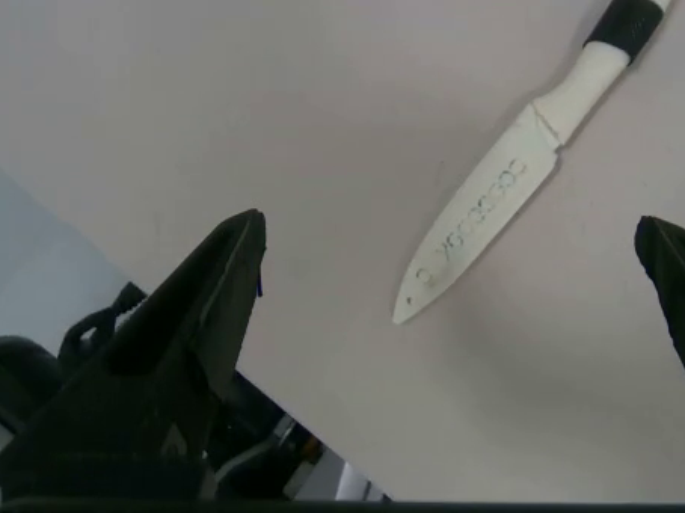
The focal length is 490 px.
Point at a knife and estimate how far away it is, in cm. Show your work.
Location: (515, 166)
Edge pixels: (511, 125), (555, 161)
Apparent size = √((555 - 511)² + (161 - 125)²) = 57 px
True size ≈ 2.5 cm
Depth = focal length × true size / apparent size = 490 × 2.5 / 57 = 21.5 cm
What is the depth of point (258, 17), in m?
0.243
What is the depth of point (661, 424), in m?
0.208
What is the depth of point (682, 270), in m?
0.101
